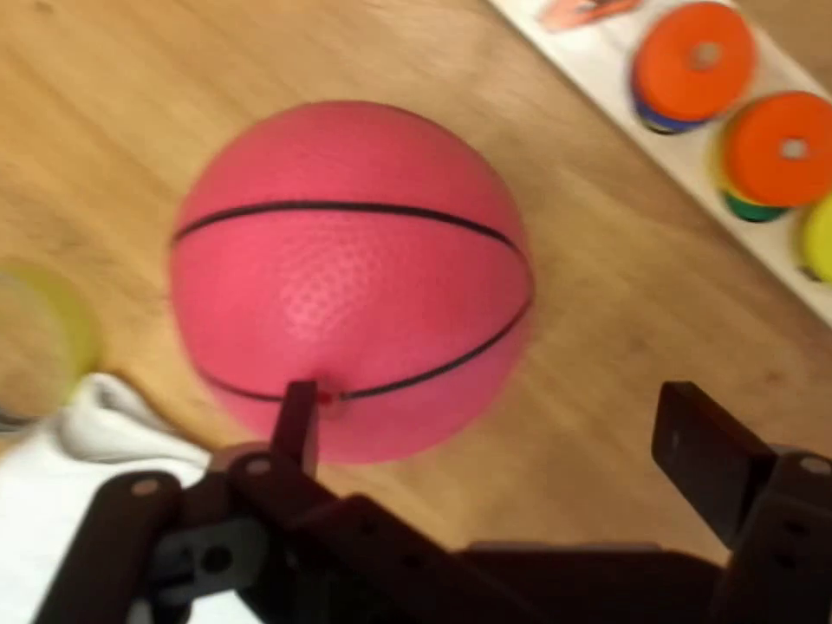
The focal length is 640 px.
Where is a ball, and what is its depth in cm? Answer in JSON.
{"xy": [348, 277], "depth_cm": 15.5}
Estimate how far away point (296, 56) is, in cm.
26.8
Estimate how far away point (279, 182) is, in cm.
15.8
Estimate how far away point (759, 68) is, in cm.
22.7
